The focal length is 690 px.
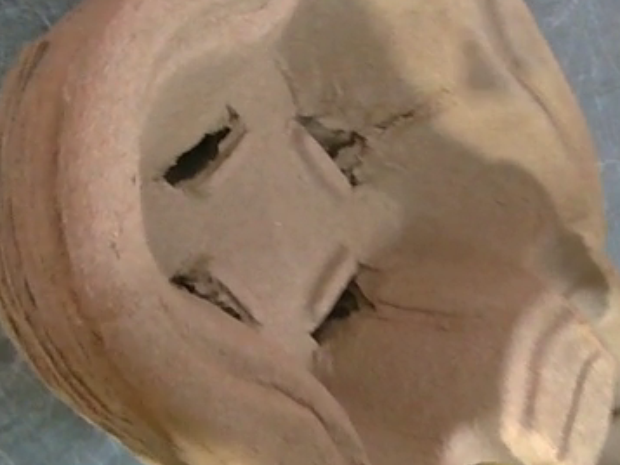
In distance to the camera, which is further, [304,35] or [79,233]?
[304,35]

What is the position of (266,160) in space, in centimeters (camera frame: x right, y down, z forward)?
(-0.9, -1.4, 13.6)

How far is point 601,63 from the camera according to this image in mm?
327

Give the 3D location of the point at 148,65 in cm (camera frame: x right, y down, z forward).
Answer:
(-1.8, -1.9, 7.9)

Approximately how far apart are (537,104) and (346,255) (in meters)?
0.05

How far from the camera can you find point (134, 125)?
7.6cm

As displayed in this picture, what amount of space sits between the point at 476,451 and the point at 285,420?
1.86 inches

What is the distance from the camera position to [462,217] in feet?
0.49

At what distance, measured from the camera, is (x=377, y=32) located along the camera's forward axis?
12.9 cm

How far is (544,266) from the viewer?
5.60 inches

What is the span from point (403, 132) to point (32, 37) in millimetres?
83

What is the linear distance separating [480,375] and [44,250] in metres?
0.08

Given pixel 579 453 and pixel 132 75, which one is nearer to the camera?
pixel 132 75

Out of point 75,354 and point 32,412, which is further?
point 32,412

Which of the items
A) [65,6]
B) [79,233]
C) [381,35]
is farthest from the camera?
[65,6]

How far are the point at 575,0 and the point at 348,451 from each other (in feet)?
0.95

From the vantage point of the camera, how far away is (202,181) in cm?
12.6

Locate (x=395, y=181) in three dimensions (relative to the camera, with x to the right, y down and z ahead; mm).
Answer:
(19, -11, 151)

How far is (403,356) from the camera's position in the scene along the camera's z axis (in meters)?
0.14

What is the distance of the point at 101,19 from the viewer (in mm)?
77

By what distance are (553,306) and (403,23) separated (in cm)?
6.2

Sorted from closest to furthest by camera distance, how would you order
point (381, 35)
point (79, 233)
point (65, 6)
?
point (79, 233)
point (381, 35)
point (65, 6)

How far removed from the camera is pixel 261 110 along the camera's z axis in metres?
0.14
